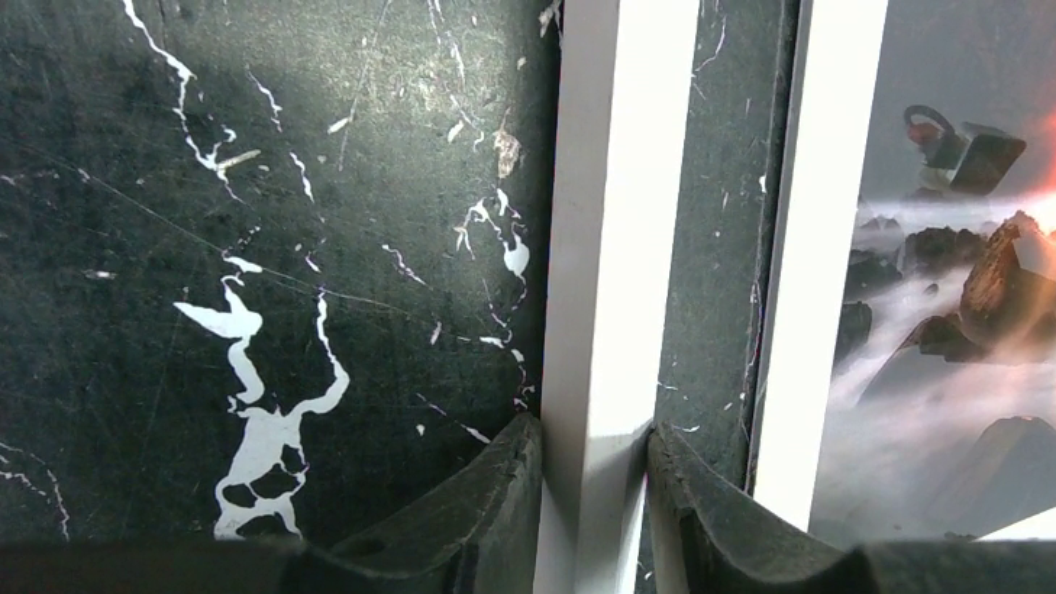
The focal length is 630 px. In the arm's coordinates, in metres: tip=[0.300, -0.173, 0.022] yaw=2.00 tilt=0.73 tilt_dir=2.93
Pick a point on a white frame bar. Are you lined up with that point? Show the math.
White frame bar: pixel (629, 36)
Going straight down, the gripper lands at: (593, 428)
Gap right in the picture: about 0.003 m
Gap up in the picture: about 0.083 m
Picture right, in the arm's axes = (cos(yaw), sin(yaw)) = (cos(2.00), sin(2.00)) = (-0.416, 0.909)
Picture up, in the arm's axes = (-sin(yaw), cos(yaw)) = (-0.909, -0.416)
Move = gap right * picture right + gap up * picture up = 0.003 * (-0.416, 0.909) + 0.083 * (-0.909, -0.416) = (-0.077, -0.032) m
Target = tip + move = (0.300, -0.173) + (-0.077, -0.032) = (0.223, -0.205) m
Distance to move = sqrt((-0.077)^2 + (-0.032)^2) = 0.083 m
Lined up (within 0.02 m)? 0.083 >= 0.02, so no
